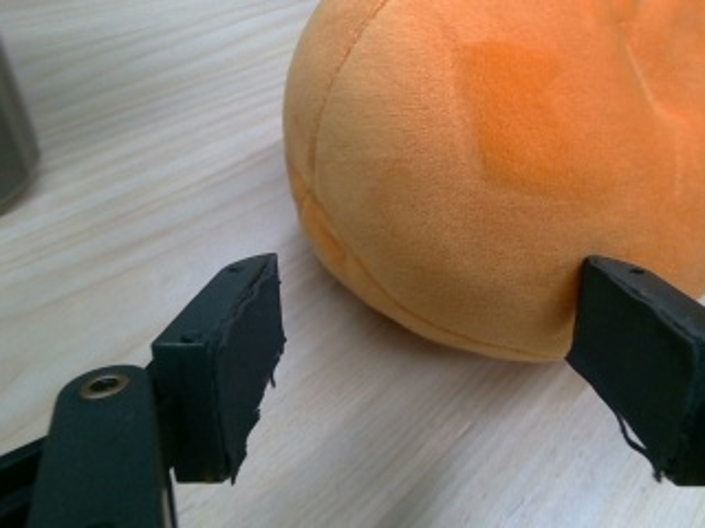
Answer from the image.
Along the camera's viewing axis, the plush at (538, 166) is 104mm out.
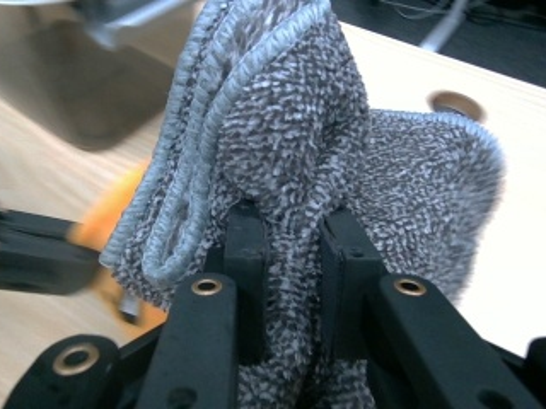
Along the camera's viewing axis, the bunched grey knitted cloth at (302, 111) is 88mm out.
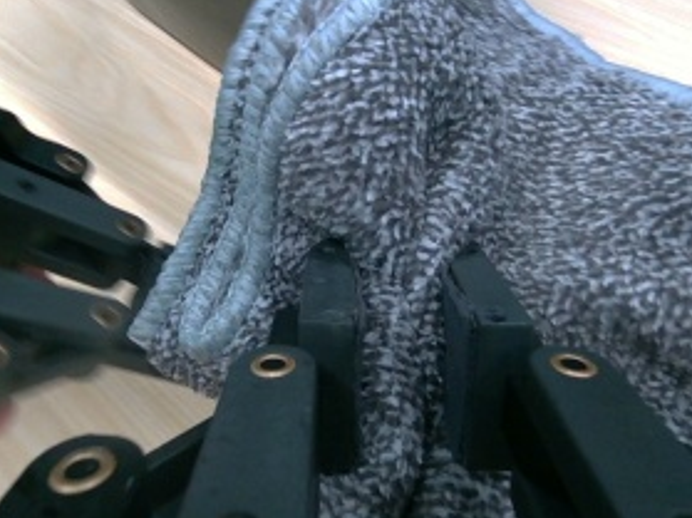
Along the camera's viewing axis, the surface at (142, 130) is 281mm out.
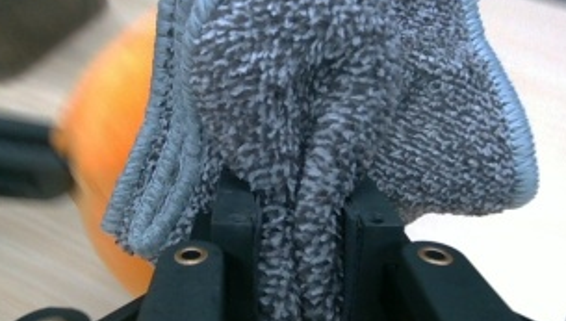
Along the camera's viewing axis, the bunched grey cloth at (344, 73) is 81mm out.
